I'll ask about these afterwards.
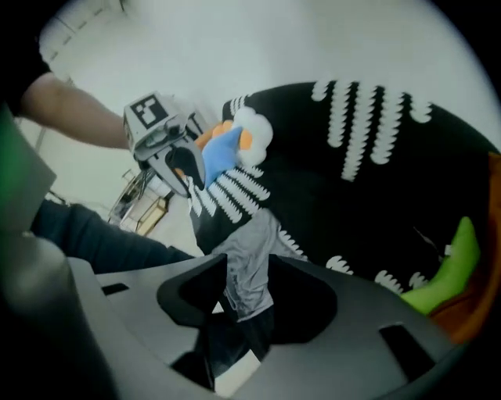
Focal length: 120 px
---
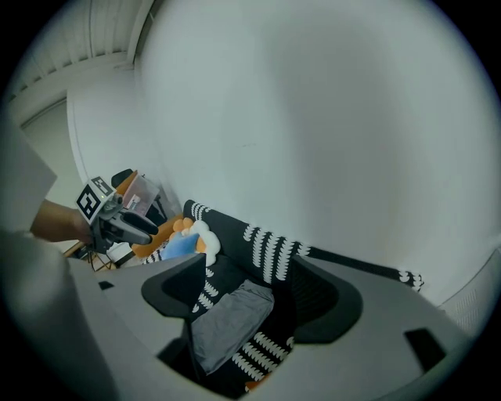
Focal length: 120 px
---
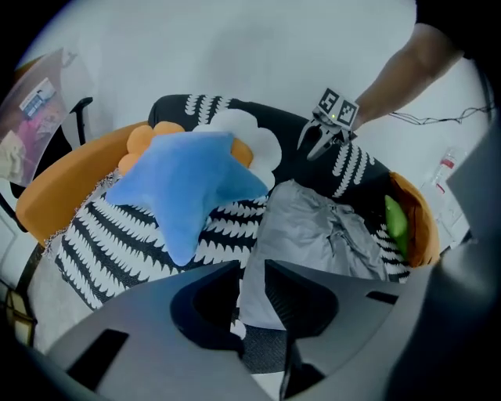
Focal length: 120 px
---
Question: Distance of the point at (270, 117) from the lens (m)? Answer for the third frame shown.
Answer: 0.380 m

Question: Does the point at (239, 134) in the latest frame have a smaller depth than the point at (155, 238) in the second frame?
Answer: yes

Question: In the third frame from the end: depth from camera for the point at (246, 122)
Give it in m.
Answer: 0.512 m

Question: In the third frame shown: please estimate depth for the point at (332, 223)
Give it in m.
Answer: 0.327 m

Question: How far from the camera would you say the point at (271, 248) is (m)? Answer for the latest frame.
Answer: 0.244 m

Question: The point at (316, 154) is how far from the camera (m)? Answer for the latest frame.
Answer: 0.286 m

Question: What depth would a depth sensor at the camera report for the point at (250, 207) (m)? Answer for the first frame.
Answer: 0.432 m

